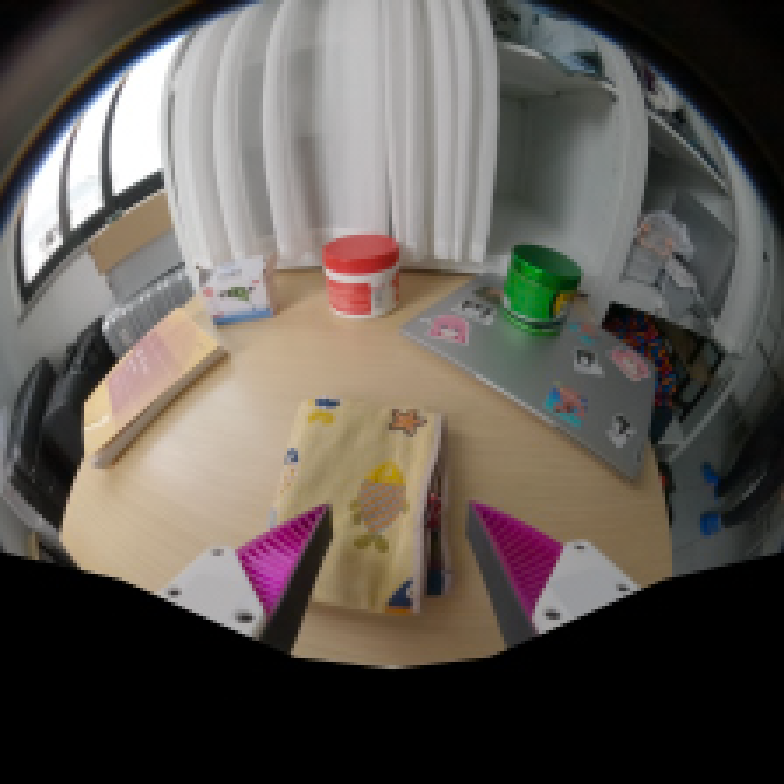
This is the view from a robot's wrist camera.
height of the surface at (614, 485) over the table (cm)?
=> 0.0 cm
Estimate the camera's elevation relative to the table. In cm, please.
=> 23.4 cm
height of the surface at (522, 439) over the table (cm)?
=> 0.0 cm
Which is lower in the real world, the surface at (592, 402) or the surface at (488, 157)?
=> The surface at (592, 402)
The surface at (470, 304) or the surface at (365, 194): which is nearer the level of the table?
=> The surface at (470, 304)
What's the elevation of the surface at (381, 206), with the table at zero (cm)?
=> 12.2 cm
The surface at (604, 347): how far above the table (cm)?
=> 1.9 cm
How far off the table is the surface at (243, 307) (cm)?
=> 2.4 cm
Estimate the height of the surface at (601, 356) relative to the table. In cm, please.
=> 1.9 cm
